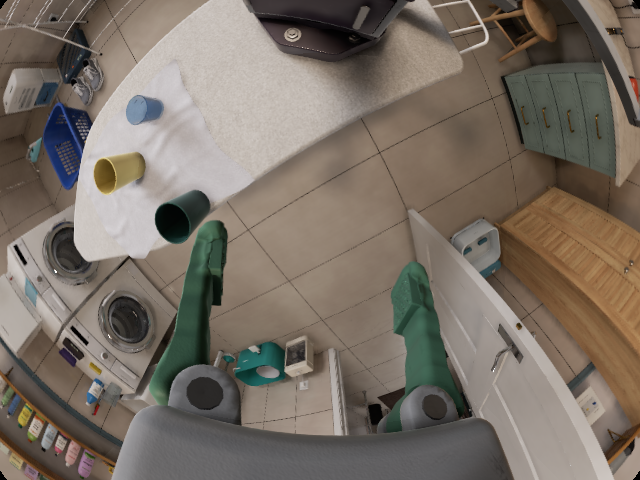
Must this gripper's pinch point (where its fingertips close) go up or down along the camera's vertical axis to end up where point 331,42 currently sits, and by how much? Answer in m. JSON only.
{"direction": "up", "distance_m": 0.314}

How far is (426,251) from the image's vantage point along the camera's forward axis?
1255mm

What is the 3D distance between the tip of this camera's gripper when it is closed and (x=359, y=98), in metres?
0.349

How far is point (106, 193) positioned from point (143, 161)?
0.106m

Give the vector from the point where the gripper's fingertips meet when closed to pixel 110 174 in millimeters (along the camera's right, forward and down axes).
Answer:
(-420, 200, -145)

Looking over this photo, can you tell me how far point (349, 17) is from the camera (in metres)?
0.203

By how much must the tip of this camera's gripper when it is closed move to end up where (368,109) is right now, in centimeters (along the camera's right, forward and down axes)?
(8.8, 23.3, -24.2)

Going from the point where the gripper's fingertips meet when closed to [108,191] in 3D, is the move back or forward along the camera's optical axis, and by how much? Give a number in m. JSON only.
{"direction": "forward", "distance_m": 0.183}

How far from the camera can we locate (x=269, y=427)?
149.3cm

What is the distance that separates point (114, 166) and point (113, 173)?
84 millimetres

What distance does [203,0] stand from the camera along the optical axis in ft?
2.445

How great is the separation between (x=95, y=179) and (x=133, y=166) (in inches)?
3.35

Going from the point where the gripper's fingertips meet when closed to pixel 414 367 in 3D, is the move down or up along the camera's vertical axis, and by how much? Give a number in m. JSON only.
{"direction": "down", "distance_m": 0.037}

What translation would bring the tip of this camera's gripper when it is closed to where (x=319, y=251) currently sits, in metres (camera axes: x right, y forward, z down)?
(-0.001, 1.364, 0.059)

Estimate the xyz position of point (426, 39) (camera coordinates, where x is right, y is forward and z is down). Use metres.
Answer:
(0.198, 0.299, -0.373)

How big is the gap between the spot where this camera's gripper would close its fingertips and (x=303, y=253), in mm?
1372

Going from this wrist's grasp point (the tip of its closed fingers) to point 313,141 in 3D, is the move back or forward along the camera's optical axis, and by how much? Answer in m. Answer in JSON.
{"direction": "forward", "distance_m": 0.259}

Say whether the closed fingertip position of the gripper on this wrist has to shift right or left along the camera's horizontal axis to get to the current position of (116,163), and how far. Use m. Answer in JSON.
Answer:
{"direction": "left", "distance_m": 0.358}

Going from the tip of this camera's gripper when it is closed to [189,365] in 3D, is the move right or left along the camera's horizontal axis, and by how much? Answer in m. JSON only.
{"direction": "left", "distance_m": 0.033}

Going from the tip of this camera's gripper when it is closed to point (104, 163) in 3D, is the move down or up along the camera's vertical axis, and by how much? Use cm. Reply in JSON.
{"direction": "up", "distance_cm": 16.0}
